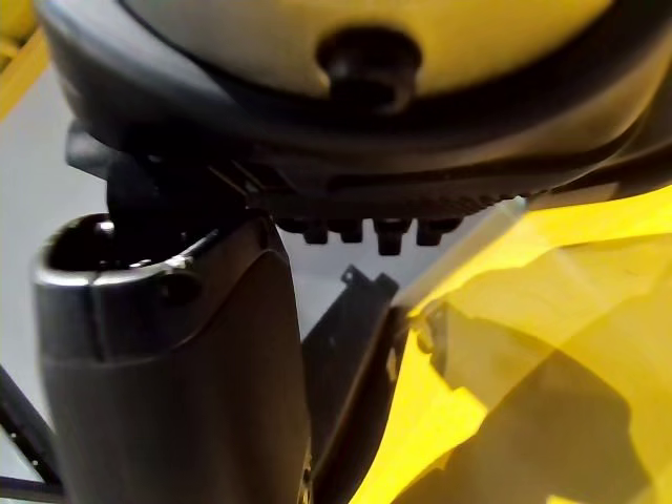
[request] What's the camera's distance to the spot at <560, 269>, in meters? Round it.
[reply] 0.17 m
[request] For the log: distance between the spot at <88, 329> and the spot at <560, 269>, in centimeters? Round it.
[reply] 19 cm
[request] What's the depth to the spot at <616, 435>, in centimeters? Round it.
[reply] 10 cm
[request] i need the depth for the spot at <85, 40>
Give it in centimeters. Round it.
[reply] 5 cm
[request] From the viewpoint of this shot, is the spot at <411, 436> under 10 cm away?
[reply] No
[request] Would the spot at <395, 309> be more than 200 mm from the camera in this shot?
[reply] No
